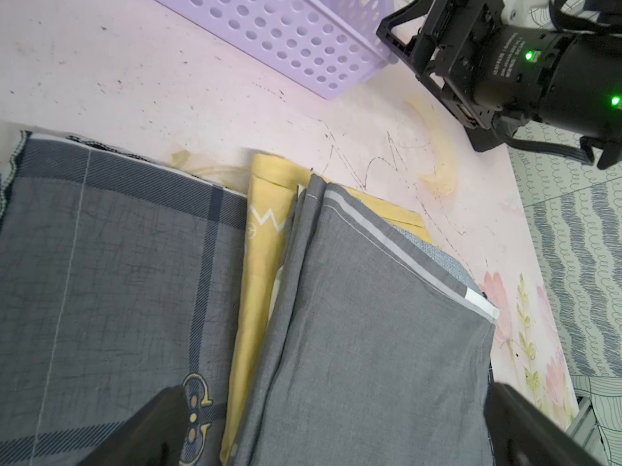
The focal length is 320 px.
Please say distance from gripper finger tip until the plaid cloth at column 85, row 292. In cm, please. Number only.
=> 13.5
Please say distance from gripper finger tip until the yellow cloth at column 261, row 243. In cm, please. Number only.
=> 13.2
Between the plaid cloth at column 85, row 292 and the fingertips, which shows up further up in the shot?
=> the plaid cloth at column 85, row 292
